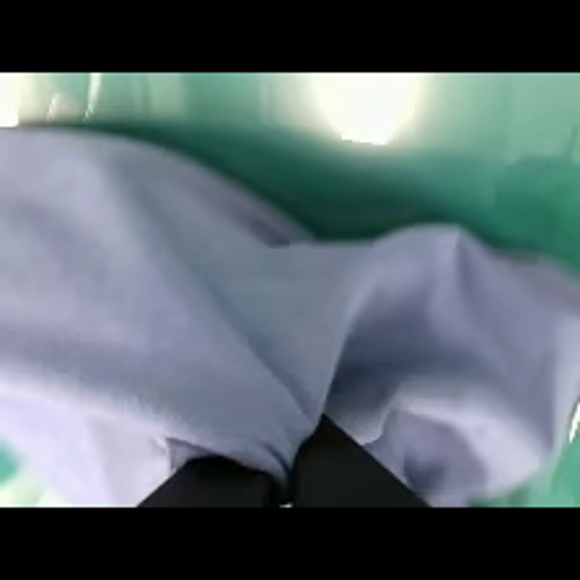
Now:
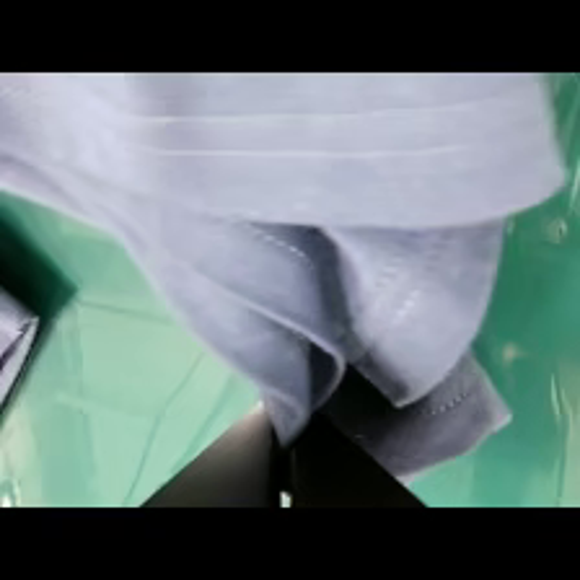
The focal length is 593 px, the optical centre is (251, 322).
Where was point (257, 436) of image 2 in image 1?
on the gripper
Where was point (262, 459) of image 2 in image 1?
on the gripper
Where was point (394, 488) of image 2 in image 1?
on the gripper
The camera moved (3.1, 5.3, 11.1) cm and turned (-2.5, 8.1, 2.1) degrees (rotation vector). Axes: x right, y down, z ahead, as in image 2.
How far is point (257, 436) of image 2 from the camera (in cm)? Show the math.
Same point in image 1: it moves with the camera, so can't triangulate
Depth: about 13.5 cm
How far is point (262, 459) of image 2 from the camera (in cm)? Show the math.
Same point in image 1: it moves with the camera, so can't triangulate
Depth: about 12.3 cm
